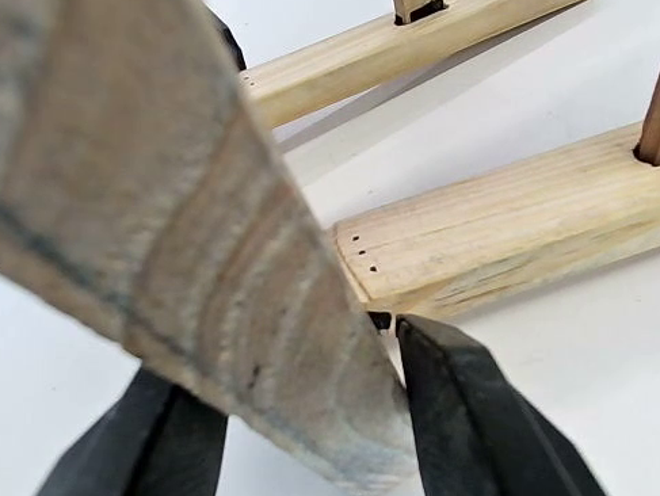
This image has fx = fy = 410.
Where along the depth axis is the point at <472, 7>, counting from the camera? 23.8 cm
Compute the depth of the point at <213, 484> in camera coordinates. 7.1 cm
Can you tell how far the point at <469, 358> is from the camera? 6.9 cm
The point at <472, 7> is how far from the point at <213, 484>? 26.0 cm
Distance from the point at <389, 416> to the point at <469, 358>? 2.7 cm
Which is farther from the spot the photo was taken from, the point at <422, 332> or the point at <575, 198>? the point at <575, 198>
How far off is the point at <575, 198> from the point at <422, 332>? 7.5 cm
